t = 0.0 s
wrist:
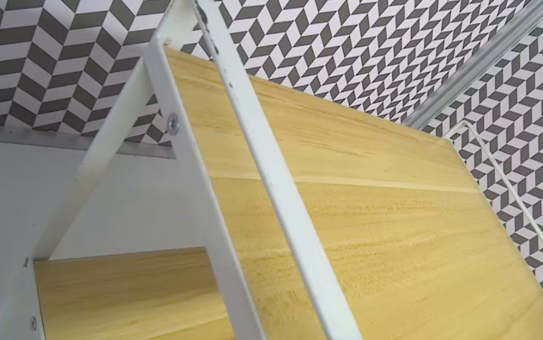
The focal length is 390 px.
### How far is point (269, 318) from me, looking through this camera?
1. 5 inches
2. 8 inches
1. 5 inches

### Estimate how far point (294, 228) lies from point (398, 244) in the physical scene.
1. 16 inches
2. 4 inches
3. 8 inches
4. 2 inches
2. 4 inches

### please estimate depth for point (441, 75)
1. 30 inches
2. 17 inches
1. 30 inches

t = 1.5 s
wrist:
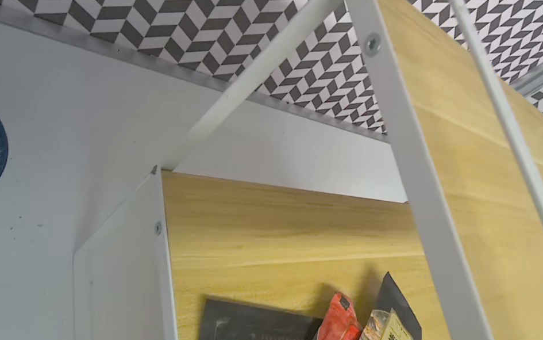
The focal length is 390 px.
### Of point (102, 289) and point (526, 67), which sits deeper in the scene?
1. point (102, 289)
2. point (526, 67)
2. point (526, 67)

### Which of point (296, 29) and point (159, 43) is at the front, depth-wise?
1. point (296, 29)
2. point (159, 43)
1. point (296, 29)

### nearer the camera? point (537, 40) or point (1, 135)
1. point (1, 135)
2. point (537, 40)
1. point (1, 135)

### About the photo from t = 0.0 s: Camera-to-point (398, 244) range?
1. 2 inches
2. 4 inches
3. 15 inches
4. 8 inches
4. 8 inches

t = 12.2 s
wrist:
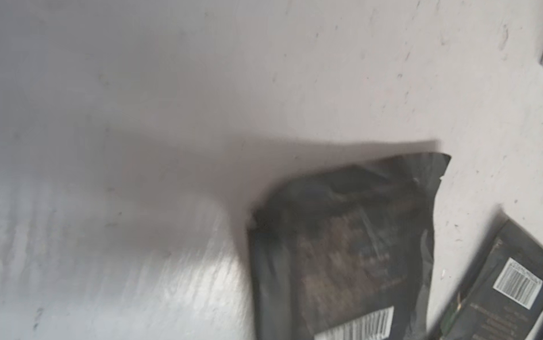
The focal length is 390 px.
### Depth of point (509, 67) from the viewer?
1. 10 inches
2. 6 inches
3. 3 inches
2. 6 inches

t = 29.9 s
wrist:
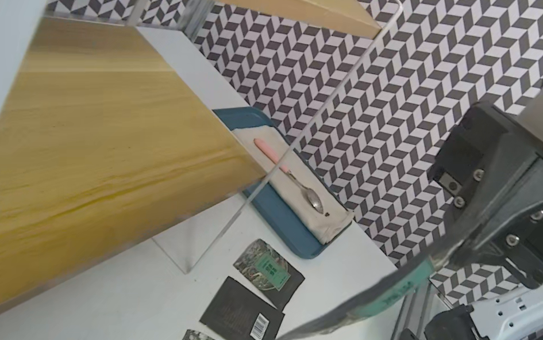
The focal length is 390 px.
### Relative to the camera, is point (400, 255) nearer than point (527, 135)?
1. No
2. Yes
1. No

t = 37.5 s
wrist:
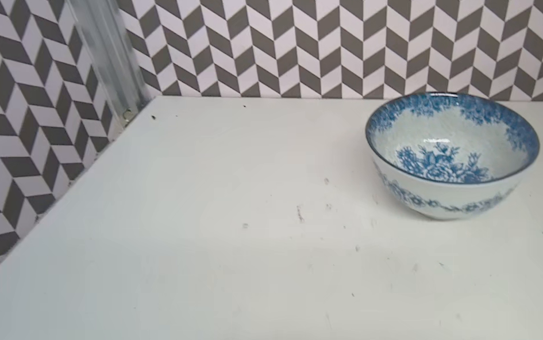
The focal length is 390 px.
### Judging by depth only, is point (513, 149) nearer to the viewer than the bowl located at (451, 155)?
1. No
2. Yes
2. Yes

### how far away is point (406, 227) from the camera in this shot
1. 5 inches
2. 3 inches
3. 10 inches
3. 10 inches

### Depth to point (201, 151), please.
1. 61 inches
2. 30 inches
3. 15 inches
3. 15 inches

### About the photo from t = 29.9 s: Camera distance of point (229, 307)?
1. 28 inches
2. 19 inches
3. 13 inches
2. 19 inches

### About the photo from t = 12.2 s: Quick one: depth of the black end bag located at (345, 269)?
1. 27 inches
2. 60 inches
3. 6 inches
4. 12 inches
3. 6 inches

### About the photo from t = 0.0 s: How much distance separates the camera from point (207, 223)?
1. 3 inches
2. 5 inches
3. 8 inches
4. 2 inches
2. 5 inches

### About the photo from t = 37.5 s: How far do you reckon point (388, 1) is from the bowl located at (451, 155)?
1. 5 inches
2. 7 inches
2. 7 inches

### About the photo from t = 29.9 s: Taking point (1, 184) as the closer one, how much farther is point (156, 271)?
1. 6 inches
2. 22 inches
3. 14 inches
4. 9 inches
4. 9 inches

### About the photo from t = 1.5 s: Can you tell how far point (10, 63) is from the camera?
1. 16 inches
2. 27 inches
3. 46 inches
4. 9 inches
1. 16 inches

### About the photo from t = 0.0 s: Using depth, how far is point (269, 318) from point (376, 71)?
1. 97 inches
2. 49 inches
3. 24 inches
3. 24 inches

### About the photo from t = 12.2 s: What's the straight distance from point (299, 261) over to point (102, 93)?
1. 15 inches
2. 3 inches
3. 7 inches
2. 3 inches

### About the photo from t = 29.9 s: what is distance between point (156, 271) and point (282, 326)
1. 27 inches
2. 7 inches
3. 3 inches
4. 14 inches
2. 7 inches

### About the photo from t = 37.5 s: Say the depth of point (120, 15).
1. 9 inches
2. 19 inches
2. 19 inches

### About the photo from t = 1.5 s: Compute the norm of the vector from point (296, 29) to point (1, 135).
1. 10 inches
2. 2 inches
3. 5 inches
1. 10 inches

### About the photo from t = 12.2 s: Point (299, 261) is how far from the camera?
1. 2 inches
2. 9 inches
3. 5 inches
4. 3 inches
3. 5 inches

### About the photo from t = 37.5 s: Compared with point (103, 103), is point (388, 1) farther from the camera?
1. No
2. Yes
1. No

